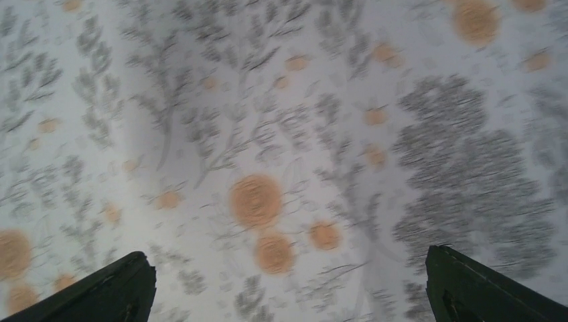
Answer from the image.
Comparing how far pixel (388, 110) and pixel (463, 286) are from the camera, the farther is pixel (388, 110).
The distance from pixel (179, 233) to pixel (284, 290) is eighty-eight millimetres.
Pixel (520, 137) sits one hundred ninety-eight millimetres from the camera.
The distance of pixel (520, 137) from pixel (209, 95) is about two hundred twenty-four millimetres.
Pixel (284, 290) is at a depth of two hundred eight millimetres.
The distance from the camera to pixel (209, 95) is two hundred seventeen millimetres.
